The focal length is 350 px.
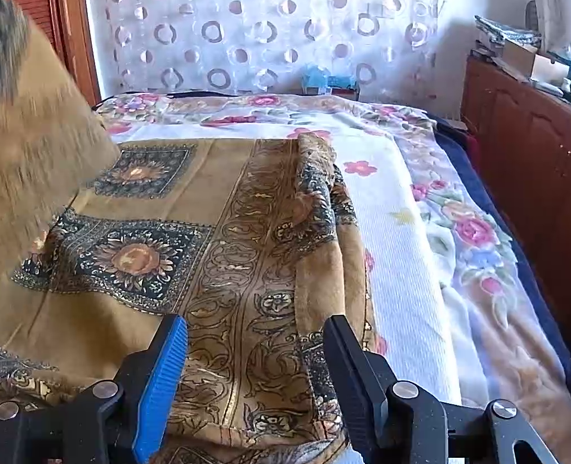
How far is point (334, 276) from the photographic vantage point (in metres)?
0.213

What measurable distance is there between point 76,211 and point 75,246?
0.059 meters

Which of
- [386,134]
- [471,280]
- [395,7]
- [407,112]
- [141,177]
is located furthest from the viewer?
[395,7]

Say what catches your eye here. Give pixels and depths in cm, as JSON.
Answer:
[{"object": "white floral cover", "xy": [427, 203], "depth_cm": 82.0}, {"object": "golden-brown patterned cloth", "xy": [201, 248], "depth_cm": 25.5}]

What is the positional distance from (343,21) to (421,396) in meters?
2.159

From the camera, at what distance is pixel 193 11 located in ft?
5.871

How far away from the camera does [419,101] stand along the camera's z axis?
1989mm

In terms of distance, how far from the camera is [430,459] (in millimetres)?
56

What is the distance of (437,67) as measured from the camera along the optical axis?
6.081 ft

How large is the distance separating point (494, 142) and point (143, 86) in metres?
2.214

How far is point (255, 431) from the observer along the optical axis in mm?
135

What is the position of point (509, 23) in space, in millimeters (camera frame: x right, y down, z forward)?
(1475, -1327, 1591)

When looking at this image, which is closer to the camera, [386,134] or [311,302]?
[311,302]

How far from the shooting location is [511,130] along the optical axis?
4.548 feet

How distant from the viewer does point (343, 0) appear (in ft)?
5.546

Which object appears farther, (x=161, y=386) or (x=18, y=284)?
(x=18, y=284)

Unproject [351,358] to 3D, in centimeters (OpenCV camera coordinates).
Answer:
(1.9, 3.6, 9.3)

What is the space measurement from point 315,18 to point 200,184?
192.4cm
